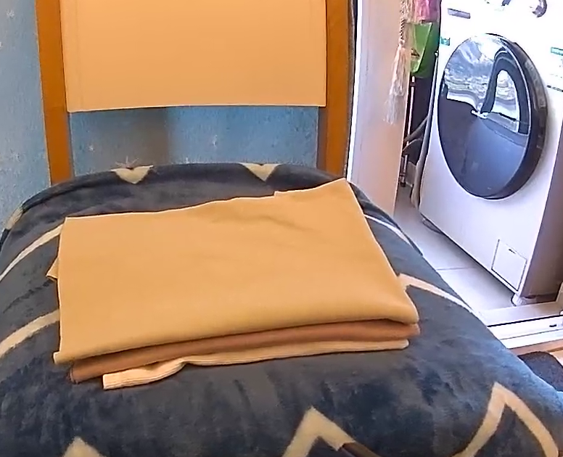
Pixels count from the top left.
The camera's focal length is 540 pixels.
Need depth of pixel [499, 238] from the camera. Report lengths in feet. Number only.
5.1
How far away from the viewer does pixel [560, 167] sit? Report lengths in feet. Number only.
4.4
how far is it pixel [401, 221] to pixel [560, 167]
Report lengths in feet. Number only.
2.4
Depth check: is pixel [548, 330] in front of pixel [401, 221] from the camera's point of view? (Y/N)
Y
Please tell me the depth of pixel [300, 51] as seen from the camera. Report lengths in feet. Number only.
2.3
